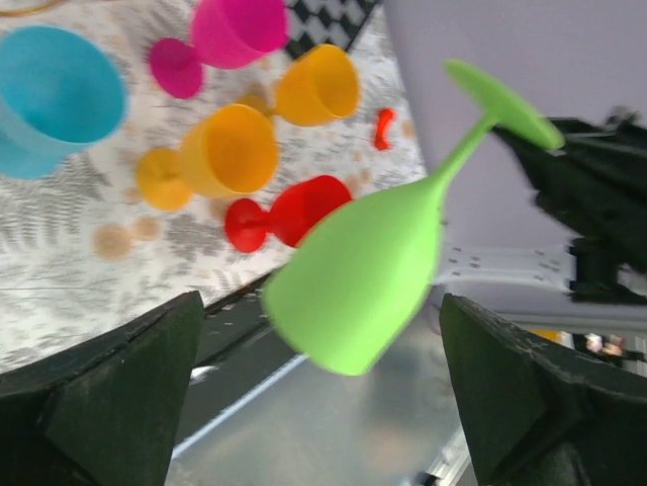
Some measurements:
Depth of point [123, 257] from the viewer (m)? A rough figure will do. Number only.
0.48
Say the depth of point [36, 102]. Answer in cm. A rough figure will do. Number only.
36
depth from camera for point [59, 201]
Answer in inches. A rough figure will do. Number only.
17
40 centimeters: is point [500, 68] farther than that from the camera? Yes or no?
yes
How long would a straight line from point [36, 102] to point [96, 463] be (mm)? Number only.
380
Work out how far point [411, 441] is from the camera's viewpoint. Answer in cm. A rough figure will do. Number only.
82
